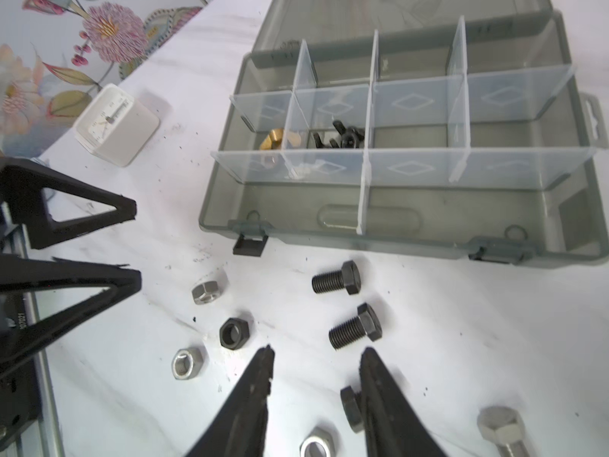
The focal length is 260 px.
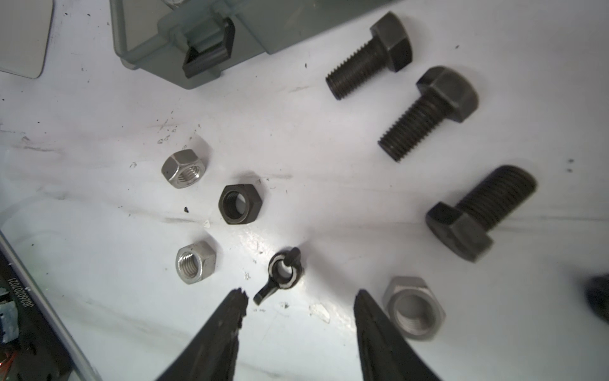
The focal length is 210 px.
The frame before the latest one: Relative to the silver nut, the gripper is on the right.
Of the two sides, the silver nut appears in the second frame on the right.
